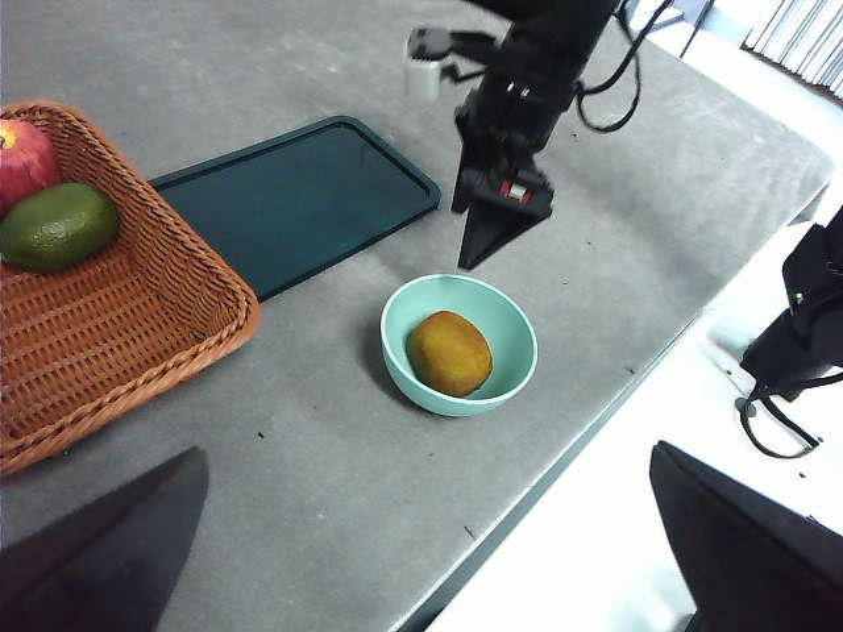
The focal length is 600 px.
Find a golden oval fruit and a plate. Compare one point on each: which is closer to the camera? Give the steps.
Golden oval fruit: at (449, 353), depth ≈ 44.9 cm
Plate: at (297, 202), depth ≈ 56.8 cm
Compare the depths: 44.9 < 56.8
Closer to the camera: golden oval fruit
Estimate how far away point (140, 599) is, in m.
0.099
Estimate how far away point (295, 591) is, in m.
0.362
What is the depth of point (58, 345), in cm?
41.8
